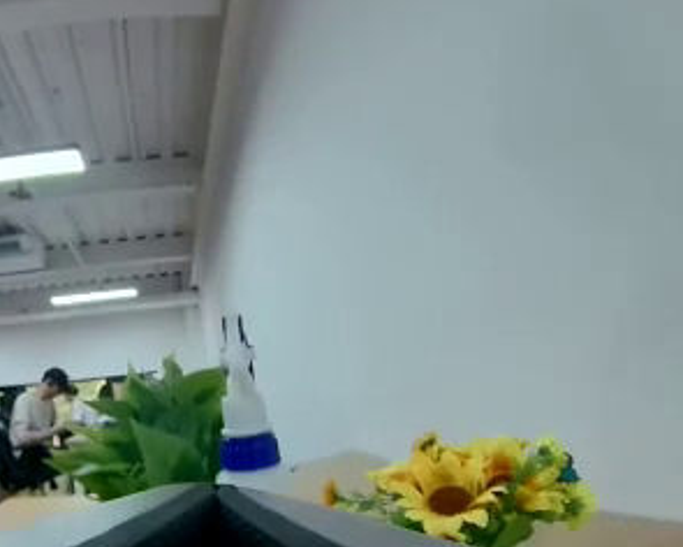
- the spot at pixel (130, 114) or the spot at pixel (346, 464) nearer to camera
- The spot at pixel (346, 464).
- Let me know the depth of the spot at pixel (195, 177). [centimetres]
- 310 cm.
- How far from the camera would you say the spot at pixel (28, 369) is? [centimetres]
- 310 cm.
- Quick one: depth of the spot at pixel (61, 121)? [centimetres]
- 203 cm.
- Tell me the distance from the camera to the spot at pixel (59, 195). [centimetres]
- 245 cm.
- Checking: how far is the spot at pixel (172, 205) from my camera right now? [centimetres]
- 361 cm.
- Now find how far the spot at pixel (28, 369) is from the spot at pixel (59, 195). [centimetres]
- 249 cm.
